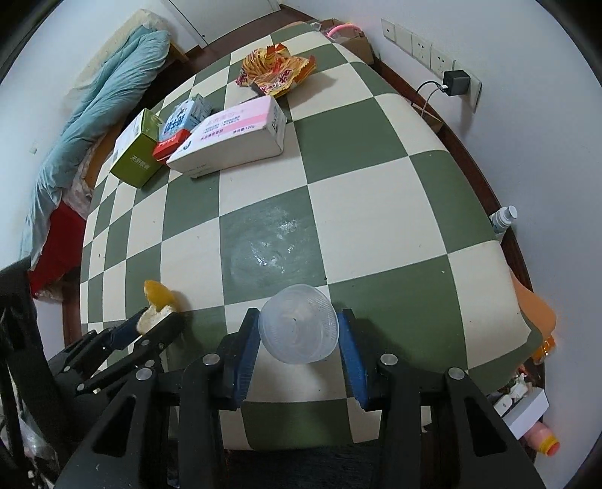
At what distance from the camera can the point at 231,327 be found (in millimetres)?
160

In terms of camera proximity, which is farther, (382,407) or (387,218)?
(387,218)

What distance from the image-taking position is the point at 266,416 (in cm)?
13.6

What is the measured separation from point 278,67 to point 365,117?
0.414 ft

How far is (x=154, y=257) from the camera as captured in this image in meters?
0.209

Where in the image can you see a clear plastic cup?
(299, 329)

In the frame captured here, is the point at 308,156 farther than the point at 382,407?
Yes

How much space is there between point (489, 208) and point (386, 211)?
0.533m

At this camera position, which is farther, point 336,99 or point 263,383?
point 336,99

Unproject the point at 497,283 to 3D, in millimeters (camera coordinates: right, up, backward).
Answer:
(125, -18, -107)

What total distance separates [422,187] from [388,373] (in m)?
0.122

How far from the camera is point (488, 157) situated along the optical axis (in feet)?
1.235

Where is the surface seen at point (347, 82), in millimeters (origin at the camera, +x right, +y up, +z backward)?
(48, 172, -180)

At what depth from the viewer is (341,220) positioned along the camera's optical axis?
0.151 m

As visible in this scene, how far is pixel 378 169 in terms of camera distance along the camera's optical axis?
5.91 inches

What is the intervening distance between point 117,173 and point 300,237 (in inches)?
10.01

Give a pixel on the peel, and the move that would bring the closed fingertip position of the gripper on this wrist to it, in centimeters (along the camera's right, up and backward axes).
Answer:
(160,301), offset (-11.4, 0.0, -3.2)

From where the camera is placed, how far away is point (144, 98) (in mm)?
1106

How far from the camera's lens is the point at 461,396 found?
0.051 meters
